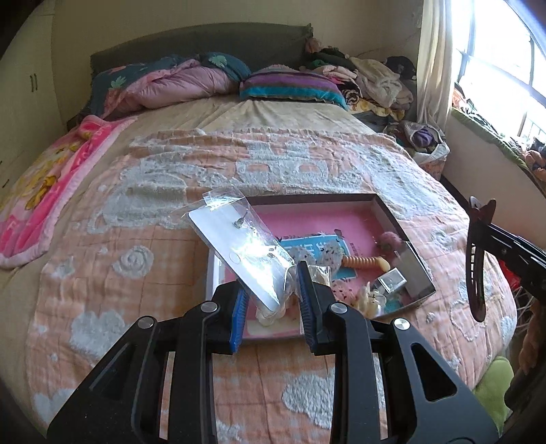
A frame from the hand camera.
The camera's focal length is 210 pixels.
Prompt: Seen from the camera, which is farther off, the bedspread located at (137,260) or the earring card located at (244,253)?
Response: That would be the bedspread.

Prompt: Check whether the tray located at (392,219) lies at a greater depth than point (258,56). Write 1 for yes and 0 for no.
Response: 0

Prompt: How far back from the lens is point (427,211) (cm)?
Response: Close to 40.6 centimetres.

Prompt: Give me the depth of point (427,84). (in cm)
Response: Somewhere near 113.2 centimetres.

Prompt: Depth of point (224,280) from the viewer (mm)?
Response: Maybe 275 millimetres.

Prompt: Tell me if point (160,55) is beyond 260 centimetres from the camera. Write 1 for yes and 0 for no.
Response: 0

